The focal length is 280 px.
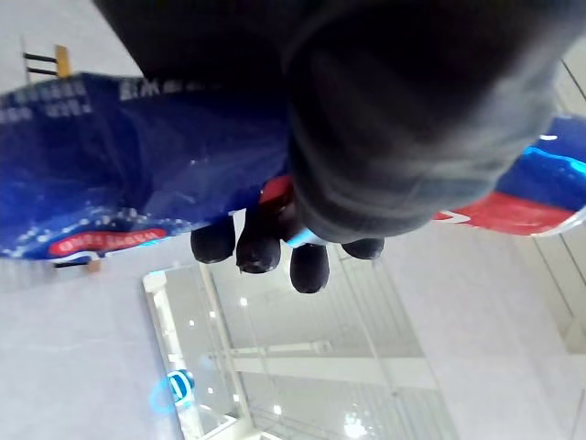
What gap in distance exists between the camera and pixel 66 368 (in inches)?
12.84

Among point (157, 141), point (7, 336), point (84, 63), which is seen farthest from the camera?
point (84, 63)

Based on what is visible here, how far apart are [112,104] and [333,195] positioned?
5.6 centimetres

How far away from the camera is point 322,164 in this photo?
0.061 m

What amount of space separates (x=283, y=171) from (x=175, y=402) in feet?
1.399

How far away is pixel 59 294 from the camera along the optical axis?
34.5cm

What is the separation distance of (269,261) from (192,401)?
0.395m

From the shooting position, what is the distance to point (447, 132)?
4.7 centimetres

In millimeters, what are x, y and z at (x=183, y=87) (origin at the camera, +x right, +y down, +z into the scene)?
(-28, -34, 67)

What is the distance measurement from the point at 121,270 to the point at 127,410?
178mm

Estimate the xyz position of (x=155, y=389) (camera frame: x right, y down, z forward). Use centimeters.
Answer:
(-19.3, 21.2, 37.0)

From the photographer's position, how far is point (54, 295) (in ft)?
1.122

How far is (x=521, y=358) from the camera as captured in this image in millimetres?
846

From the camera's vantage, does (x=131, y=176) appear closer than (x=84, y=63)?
Yes

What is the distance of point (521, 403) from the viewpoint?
772mm

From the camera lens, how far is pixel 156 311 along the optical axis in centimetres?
40.2

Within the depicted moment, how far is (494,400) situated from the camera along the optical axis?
0.725 meters

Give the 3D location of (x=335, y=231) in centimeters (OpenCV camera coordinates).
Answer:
(1.0, 0.0, 7.9)

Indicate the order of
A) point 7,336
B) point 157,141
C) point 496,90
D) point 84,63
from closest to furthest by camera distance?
point 496,90 < point 157,141 < point 7,336 < point 84,63

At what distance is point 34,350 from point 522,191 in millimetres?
462

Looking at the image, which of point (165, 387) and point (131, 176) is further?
point (165, 387)

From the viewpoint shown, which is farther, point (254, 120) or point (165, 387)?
point (165, 387)

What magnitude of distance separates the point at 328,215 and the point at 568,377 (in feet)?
4.583
